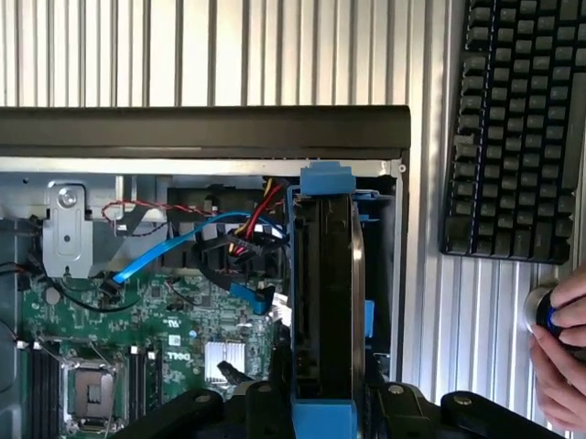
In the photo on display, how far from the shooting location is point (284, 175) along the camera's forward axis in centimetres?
23.9

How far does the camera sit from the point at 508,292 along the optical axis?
39.3cm

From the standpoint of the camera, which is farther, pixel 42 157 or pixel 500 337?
pixel 500 337

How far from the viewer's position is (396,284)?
23.6 cm

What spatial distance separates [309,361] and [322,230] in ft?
0.149

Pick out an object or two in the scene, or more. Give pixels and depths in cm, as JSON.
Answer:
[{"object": "keyboard", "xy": [517, 128], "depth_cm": 35.4}, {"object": "disk", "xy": [322, 275], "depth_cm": 12.5}, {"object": "case wall", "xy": [201, 133], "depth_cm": 24.4}]

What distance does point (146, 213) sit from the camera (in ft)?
1.043

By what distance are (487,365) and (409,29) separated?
15.11 inches

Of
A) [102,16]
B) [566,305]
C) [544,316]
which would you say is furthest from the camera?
[102,16]

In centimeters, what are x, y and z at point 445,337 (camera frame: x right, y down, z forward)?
(17.2, 12.8, 40.1)

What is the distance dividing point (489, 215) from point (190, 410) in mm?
352

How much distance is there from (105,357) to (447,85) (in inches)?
18.82

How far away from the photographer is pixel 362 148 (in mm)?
234

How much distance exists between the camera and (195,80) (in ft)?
1.378

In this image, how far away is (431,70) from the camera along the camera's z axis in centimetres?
39.3

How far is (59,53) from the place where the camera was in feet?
1.424

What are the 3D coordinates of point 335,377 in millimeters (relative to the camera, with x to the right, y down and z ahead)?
(15, 52, 122)

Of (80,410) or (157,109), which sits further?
(80,410)
